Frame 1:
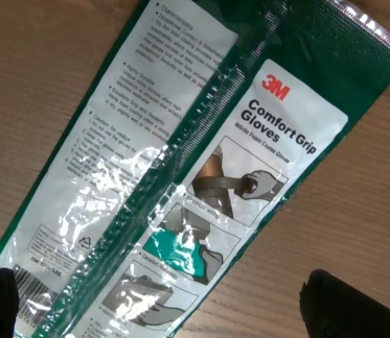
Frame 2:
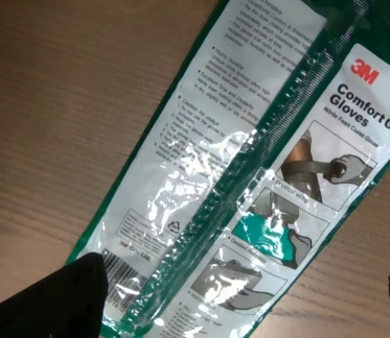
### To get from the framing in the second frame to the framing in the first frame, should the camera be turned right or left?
right

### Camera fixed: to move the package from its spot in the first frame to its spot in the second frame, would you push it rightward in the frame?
yes

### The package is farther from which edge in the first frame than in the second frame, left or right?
right

